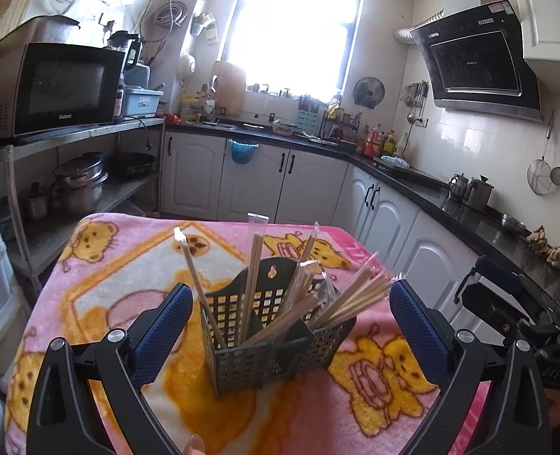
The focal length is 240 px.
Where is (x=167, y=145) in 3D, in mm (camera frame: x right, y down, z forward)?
(-751, -534, 1416)

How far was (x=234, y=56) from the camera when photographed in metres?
1.73

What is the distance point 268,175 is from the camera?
61.37 inches

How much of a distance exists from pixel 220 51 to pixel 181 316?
2.22 m

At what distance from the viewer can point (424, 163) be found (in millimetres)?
1510

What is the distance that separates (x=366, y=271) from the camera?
24.6cm

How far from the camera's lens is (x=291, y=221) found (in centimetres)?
173.5

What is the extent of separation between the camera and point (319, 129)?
6.365 feet

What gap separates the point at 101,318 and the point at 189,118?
168.3 centimetres

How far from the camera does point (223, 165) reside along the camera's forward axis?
1.51m

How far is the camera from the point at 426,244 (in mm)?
760

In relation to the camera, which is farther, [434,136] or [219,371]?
[434,136]

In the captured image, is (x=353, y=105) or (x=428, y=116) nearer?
(x=428, y=116)

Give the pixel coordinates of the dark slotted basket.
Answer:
(276, 357)

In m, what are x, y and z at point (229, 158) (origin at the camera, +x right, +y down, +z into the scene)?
(-0.323, -0.443, 1.488)

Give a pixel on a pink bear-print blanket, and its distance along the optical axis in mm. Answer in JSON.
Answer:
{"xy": [103, 269], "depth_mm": 384}

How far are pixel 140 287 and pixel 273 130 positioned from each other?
1667 mm

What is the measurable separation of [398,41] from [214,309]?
2572 millimetres

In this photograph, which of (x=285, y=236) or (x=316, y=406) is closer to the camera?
(x=316, y=406)
